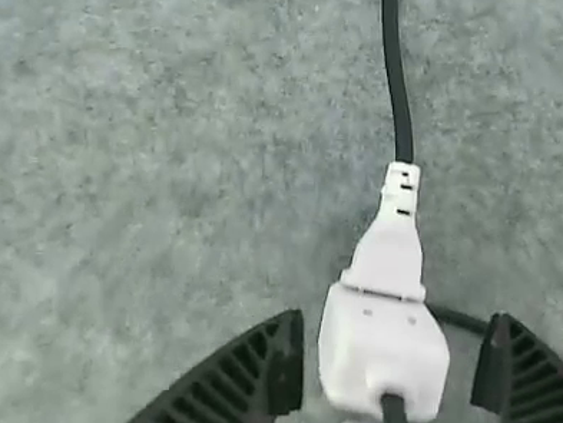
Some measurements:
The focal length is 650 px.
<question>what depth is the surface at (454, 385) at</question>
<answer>198 mm</answer>
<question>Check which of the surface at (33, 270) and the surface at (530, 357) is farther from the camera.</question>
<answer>the surface at (33, 270)</answer>
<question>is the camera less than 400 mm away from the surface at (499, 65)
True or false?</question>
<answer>true</answer>
